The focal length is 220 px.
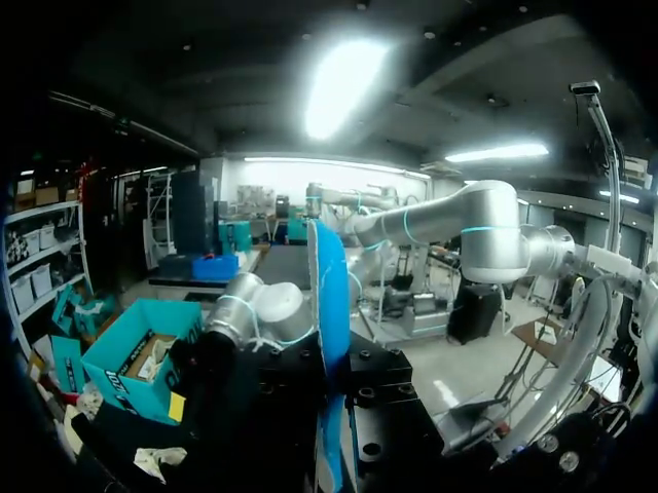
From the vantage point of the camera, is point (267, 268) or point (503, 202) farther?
point (267, 268)

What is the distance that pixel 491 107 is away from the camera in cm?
225.8

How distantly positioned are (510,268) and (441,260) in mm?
2180

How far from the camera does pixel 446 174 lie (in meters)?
5.699

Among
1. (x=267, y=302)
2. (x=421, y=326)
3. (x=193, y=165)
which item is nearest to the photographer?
(x=267, y=302)

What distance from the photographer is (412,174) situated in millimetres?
5830

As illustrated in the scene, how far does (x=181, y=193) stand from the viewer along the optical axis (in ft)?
4.641

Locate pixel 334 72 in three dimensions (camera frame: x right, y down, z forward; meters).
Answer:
(-0.013, -2.020, 1.795)

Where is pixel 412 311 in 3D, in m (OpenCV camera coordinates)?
(0.692, 0.522, 1.823)

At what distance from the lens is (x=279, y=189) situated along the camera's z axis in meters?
5.737

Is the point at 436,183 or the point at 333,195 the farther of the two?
the point at 436,183

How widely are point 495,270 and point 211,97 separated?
14.871ft

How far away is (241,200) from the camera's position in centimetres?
576.2

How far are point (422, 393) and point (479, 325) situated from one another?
40.73 inches

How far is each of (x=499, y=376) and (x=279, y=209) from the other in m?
5.905

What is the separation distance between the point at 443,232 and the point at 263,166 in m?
6.104

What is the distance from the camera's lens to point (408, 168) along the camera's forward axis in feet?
18.146

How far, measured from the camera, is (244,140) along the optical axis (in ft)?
16.524

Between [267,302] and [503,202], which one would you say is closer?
[503,202]

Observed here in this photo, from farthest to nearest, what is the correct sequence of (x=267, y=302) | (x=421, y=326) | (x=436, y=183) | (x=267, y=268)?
(x=436, y=183) → (x=421, y=326) → (x=267, y=268) → (x=267, y=302)

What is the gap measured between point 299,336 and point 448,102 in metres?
3.577

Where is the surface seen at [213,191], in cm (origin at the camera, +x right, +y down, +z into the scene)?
(-106.8, -54.3, 162.6)

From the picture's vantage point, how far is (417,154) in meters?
5.435
